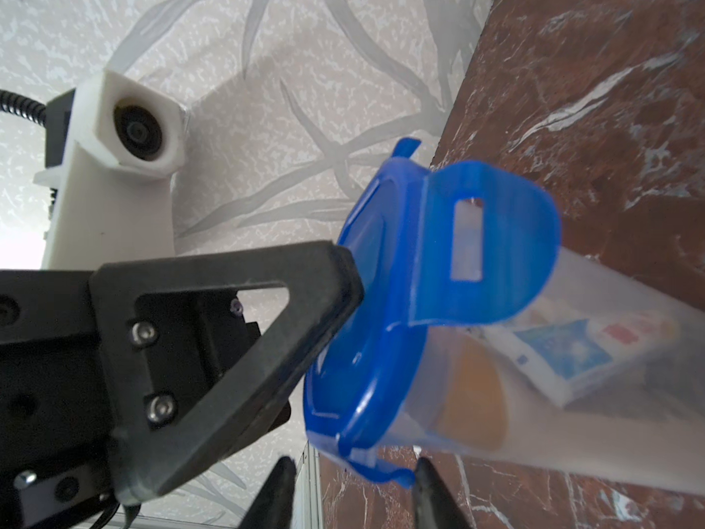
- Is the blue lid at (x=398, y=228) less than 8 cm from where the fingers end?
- Yes
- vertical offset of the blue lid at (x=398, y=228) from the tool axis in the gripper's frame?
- Up 5.9 cm
